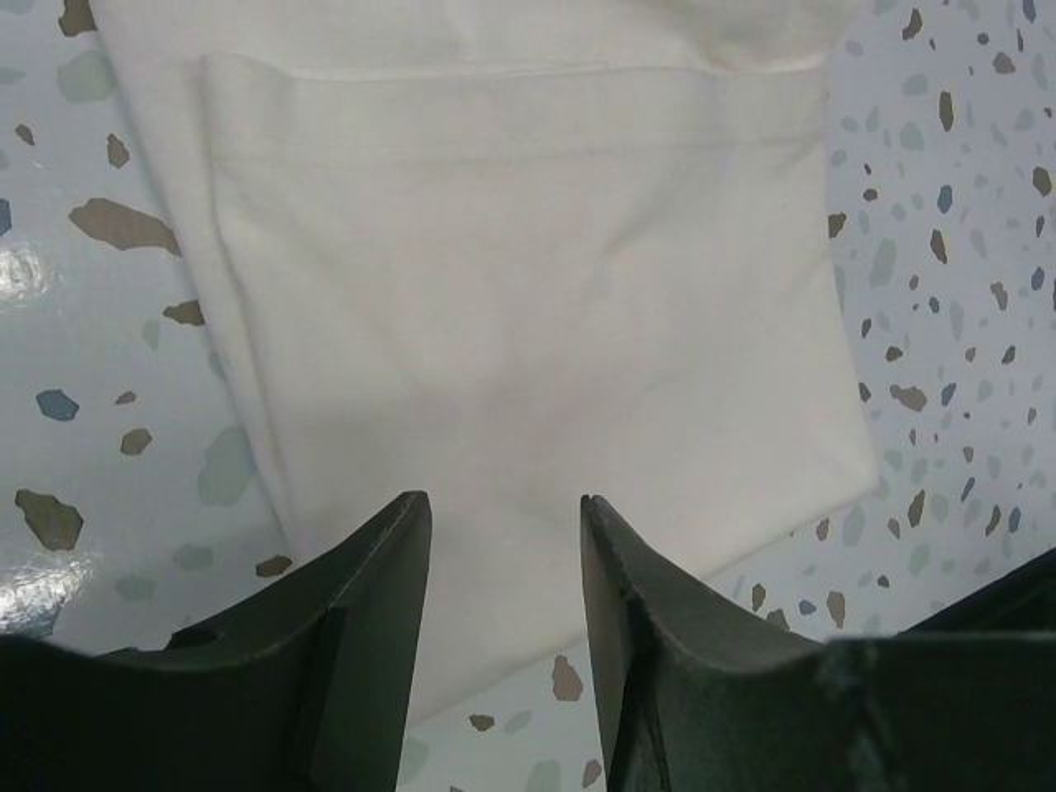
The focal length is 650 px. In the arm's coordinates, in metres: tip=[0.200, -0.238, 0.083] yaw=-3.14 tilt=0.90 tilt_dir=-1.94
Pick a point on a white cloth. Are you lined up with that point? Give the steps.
White cloth: at (504, 243)
Going straight down, the gripper lands at: (416, 469)
Error right in the image ≈ 0.030 m
Error up in the image ≈ 0.078 m
Image right, in the arm's axes = (cos(yaw), sin(yaw)) = (cos(-3.14), sin(-3.14)) = (-1.000, -0.002)
Image up, in the arm's axes = (-sin(yaw), cos(yaw)) = (0.002, -1.000)
Move = error right × image right + error up × image up = 0.030 × (-1.000, -0.002) + 0.078 × (0.002, -1.000) = (-0.030, -0.078) m
New position = tip + move = (0.200, -0.238) + (-0.030, -0.078) = (0.170, -0.316) m
Length of the move = √((-0.030)² + (-0.078)²) = 0.084 m
Lined up (within 0.02 m)? 0.084 ≥ 0.02, so no
